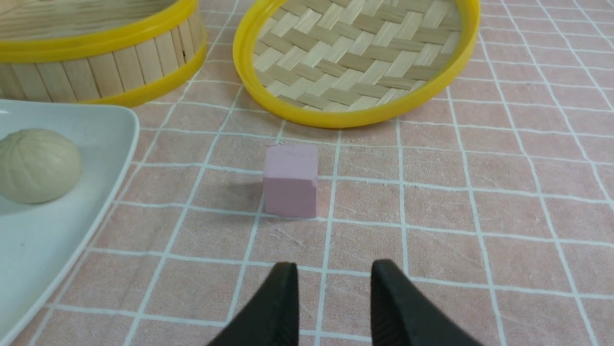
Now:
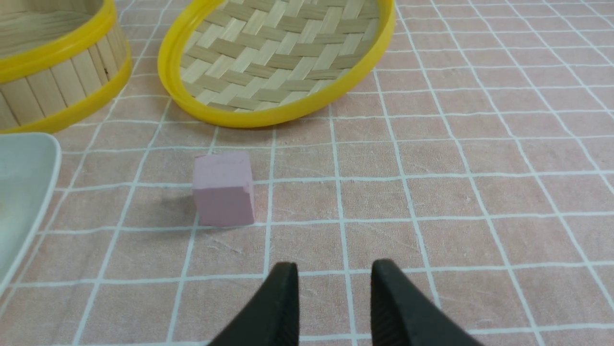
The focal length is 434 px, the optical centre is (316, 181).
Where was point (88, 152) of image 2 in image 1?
[161, 129]
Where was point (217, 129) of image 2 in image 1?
[284, 121]
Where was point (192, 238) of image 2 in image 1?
[255, 224]
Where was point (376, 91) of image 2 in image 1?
[446, 98]
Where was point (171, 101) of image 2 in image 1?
[243, 88]
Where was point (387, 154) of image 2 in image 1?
[454, 163]
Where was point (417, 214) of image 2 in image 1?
[482, 229]
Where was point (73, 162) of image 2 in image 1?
[146, 138]
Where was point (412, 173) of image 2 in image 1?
[480, 186]
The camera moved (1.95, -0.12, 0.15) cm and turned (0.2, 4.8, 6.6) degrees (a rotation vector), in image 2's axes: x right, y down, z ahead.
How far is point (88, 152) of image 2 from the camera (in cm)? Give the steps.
Match in image 1: (161, 129)
Lens distortion: small
With the camera's turn undone = (161, 129) rotated by (-0.2, -4.8, -6.6) degrees = (114, 150)
Disparity in x = 114 - 88 = 26 px
Pixels from centre = 114 - 316 = -202 px
Depth = (focal length × move right - pixels from centre × move ahead) / disparity = (434 × 1.95 - (-202) × 0.15) / 26 = (846.3 - (-30.3)) / 26 = 876.6 / 26 = 33.7 cm
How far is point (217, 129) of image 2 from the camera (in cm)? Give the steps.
Match in image 1: (284, 121)
Lens distortion: small
With the camera's turn undone = (284, 121) rotated by (-0.2, -4.8, -6.6) degrees = (241, 128)
Disparity in x = 241 - 217 = 24 px
Pixels from centre = 241 - 316 = -75 px
Depth = (focal length × move right - pixels from centre × move ahead) / disparity = (434 × 1.95 - (-75) × 0.15) / 24 = (846.3 - (-11.25)) / 24 = 857.55 / 24 = 35.7 cm
